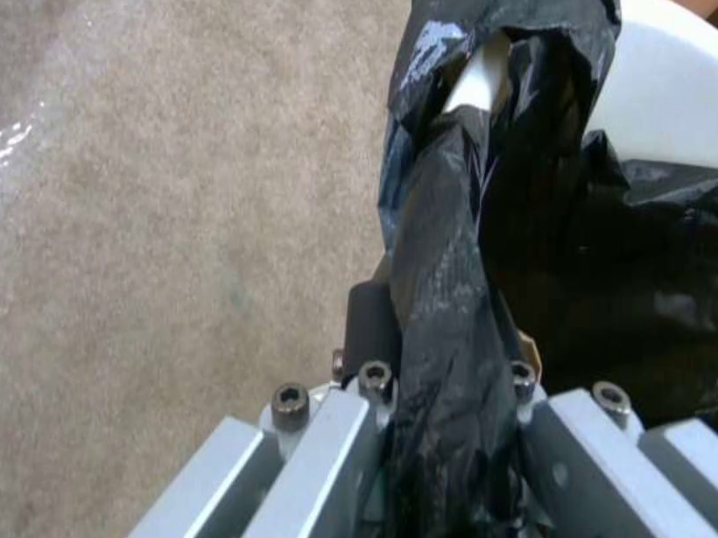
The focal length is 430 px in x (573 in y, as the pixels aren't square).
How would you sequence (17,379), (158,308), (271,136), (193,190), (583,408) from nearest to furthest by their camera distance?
(583,408) < (17,379) < (158,308) < (193,190) < (271,136)

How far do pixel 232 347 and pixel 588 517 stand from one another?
0.433 meters

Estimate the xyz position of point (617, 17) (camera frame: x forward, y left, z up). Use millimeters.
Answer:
(121, -76, 55)

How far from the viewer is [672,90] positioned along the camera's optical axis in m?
0.164

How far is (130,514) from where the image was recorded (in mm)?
390

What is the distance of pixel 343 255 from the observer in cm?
55.8

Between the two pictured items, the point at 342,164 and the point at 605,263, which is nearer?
the point at 605,263

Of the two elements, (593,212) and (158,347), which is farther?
(158,347)

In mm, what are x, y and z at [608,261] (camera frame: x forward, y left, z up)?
(188, -113, 3)

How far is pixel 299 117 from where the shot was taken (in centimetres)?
59.8

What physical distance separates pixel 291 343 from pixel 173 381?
0.409 ft

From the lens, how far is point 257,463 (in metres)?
0.084

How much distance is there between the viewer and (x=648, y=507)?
0.209 ft

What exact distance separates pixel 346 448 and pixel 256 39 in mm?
610

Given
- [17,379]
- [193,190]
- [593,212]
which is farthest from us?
[193,190]

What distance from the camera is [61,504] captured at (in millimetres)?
375

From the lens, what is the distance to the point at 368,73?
676 mm

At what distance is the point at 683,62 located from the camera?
15.7 centimetres

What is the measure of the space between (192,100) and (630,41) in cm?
50.3

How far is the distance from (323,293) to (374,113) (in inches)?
9.68

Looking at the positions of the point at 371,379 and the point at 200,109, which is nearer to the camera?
the point at 371,379

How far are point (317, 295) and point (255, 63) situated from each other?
0.859 ft

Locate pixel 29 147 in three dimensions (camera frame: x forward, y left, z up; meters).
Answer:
(0.452, 0.336, 0.093)
